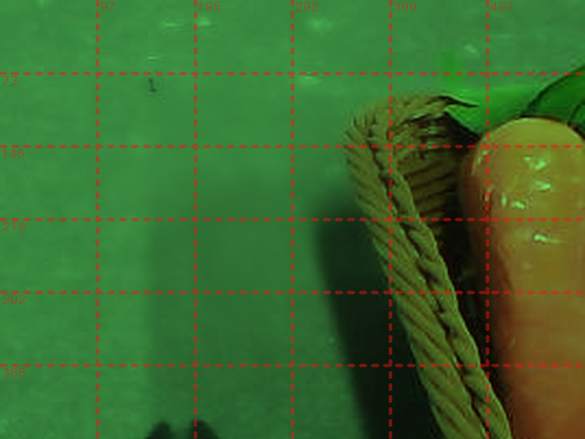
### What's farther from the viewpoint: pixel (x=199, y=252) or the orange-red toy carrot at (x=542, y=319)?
Of pixel (x=199, y=252) and the orange-red toy carrot at (x=542, y=319), the more distant from the viewpoint is pixel (x=199, y=252).

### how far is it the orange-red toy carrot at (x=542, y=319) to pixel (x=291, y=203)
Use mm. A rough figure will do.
The orange-red toy carrot at (x=542, y=319) and pixel (x=291, y=203) are 145 mm apart.

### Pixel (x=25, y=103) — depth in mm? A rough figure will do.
Along the camera's viewing axis, pixel (x=25, y=103) is 450 mm out.

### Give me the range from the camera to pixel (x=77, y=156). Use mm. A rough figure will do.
Seen from the camera, pixel (x=77, y=156) lies at a depth of 417 mm.

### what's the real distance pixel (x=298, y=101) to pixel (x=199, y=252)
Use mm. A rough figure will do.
Pixel (x=298, y=101) and pixel (x=199, y=252) sit about 138 mm from each other.

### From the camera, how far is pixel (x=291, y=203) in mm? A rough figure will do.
The camera is separated from pixel (x=291, y=203) by 404 mm.

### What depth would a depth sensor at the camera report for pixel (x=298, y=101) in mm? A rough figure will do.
Measured from the camera, pixel (x=298, y=101) is 482 mm away.

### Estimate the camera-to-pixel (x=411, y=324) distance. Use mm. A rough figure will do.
Seen from the camera, pixel (x=411, y=324) lies at a depth of 247 mm.

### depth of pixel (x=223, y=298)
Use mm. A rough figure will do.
The camera sees pixel (x=223, y=298) at a depth of 348 mm.

